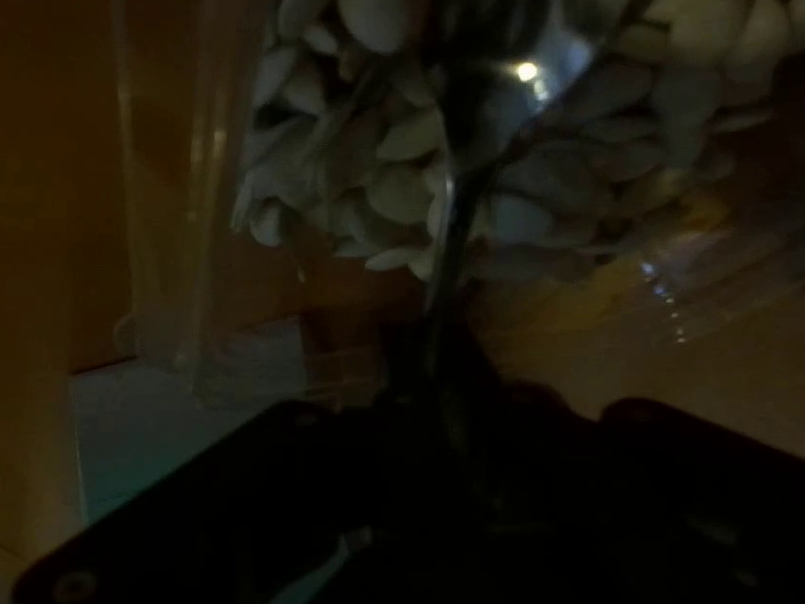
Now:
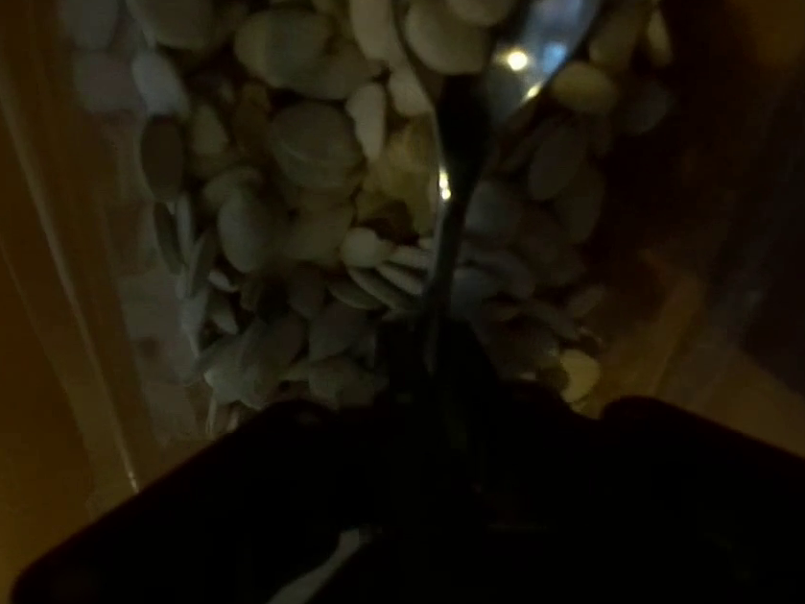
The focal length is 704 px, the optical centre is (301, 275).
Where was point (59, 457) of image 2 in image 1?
[16, 291]
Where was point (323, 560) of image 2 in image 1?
on the gripper
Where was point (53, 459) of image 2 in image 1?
[10, 292]
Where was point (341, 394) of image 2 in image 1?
[373, 316]
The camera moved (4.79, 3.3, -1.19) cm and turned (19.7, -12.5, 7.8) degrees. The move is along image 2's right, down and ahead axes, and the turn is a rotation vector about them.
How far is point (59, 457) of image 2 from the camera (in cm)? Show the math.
Same point in image 1: (16, 291)
Lens distortion: small
Corrected for the turn = (16, 291) rotated by (-19.7, 12.5, -7.8) degrees = (190, 566)
Shift in x = 190 - 59 = 131 px
Pixels from centre = 190 - 301 = -111 px
Depth = (focal length * move right - pixels from centre * move ahead) / shift = (704 * 4.79 - (-111) * (-1.19)) / 131 = (3372.16 - 132.09) / 131 = 3240.07 / 131 = 24.7 cm
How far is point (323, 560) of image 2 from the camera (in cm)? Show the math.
Same point in image 1: it moves with the camera, so can't triangulate
Depth ~ 12.2 cm
